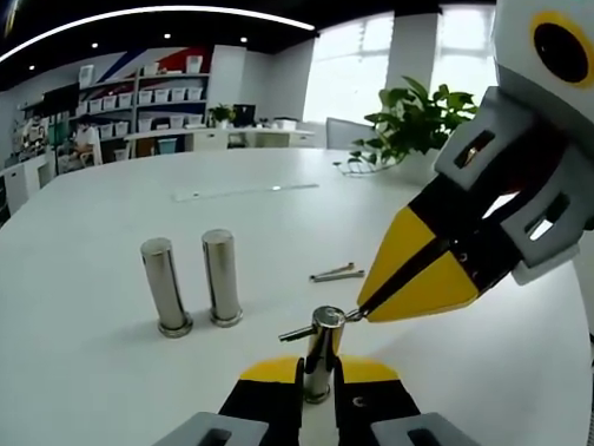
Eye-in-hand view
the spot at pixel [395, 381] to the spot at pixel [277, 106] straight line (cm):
566.0
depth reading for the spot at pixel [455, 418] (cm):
9.2
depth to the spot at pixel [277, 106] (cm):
506.8
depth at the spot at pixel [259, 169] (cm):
64.3
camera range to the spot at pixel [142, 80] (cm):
359.2
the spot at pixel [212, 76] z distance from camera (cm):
438.7
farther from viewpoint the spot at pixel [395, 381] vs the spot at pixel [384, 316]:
spot at pixel [384, 316]
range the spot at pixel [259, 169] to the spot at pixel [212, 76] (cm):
506.8
